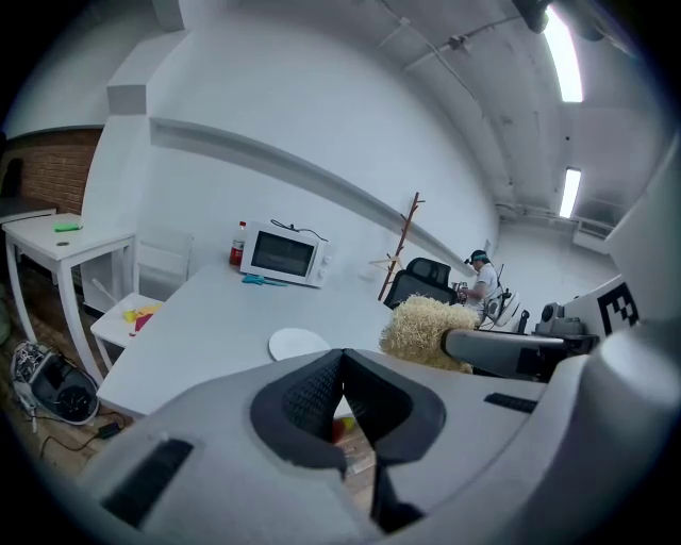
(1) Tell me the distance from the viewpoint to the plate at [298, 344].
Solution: Roughly 37.2 cm from the viewpoint.
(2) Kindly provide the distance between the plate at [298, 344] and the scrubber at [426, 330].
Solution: Best guess: 33.0 cm.
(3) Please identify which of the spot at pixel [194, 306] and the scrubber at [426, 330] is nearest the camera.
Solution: The scrubber at [426, 330] is nearer the lens.
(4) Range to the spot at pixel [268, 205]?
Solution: About 104.8 cm from the camera.
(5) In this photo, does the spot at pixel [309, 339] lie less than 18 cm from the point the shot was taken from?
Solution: no
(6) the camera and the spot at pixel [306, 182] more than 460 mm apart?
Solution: yes
